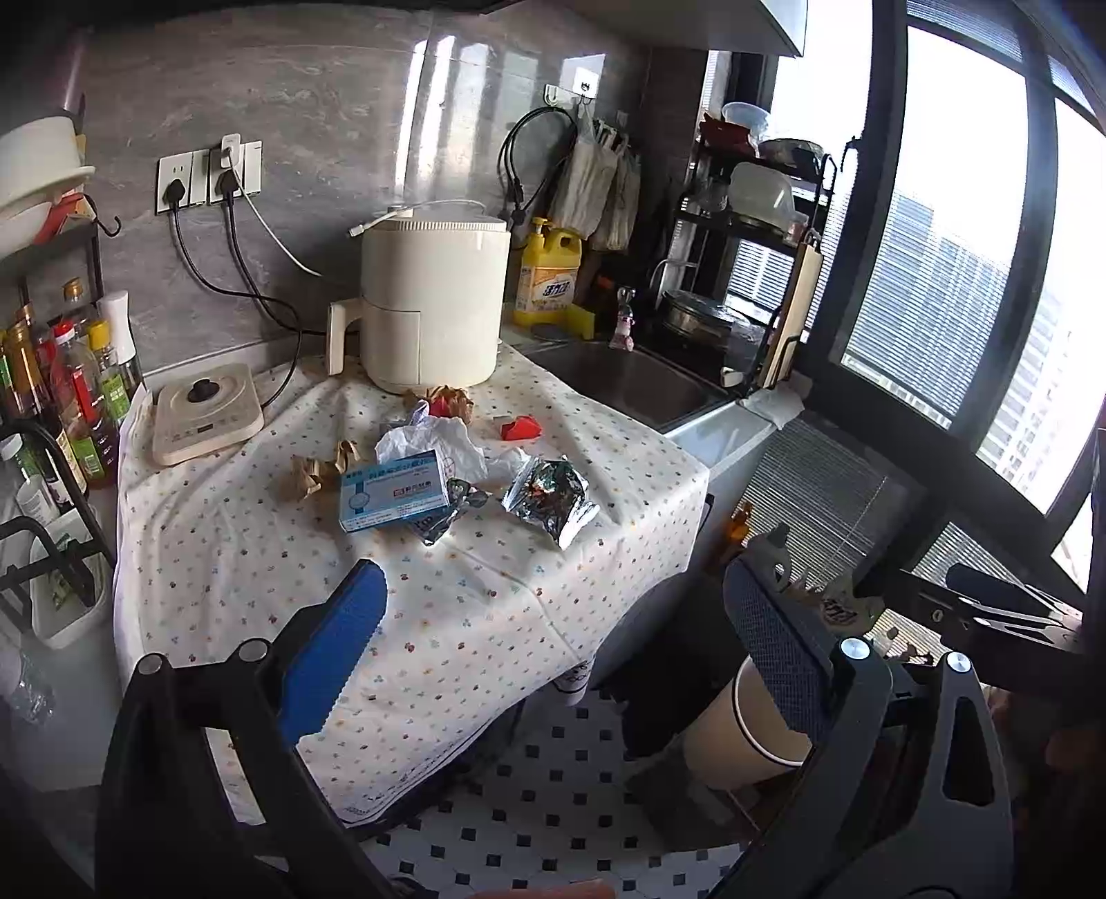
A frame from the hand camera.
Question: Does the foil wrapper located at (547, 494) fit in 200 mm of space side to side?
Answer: Yes

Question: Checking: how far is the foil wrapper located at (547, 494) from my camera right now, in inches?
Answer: 16.7 in

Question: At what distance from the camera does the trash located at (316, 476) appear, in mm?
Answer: 390 mm

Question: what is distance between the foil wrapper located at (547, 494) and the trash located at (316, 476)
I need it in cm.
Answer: 24.0 cm

